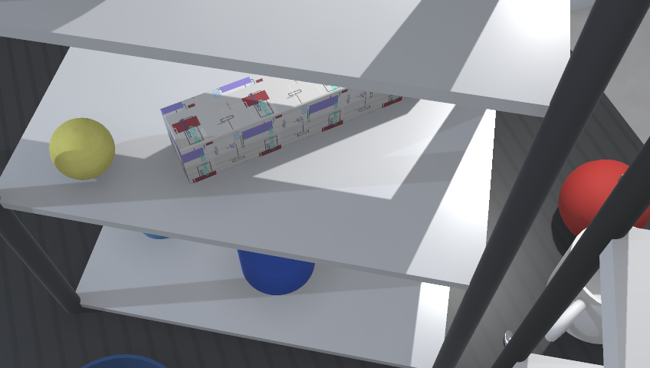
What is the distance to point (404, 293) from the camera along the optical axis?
0.628 metres

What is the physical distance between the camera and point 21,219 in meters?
0.679

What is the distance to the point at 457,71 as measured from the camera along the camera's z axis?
0.954 feet

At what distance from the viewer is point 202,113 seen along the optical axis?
17.99 inches

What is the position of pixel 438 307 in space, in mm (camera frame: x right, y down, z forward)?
(105, 114, 621)

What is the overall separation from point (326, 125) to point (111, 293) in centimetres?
28.0

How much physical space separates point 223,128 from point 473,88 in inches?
8.26

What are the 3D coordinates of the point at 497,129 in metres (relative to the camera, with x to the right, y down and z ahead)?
(0.189, -0.060, 0.740)

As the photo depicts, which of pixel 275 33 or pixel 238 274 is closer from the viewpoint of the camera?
pixel 275 33

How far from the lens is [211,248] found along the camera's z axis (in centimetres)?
65.3

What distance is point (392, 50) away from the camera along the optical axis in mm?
297

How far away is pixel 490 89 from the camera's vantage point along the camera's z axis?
0.286 m

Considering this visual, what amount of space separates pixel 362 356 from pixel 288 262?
4.29 inches

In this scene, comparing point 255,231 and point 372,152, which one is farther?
point 372,152

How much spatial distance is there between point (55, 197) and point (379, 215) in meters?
0.225

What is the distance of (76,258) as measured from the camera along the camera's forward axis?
65.6cm

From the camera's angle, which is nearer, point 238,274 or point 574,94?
point 574,94

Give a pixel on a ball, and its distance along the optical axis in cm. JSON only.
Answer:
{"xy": [82, 149], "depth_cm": 44.6}
